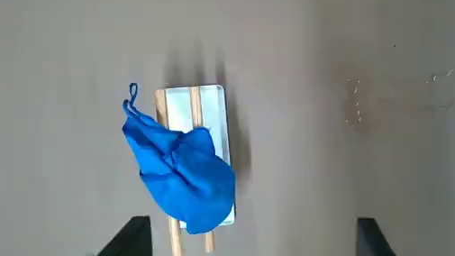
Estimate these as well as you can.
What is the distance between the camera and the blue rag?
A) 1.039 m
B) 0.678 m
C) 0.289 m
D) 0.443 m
D) 0.443 m
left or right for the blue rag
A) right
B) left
B) left
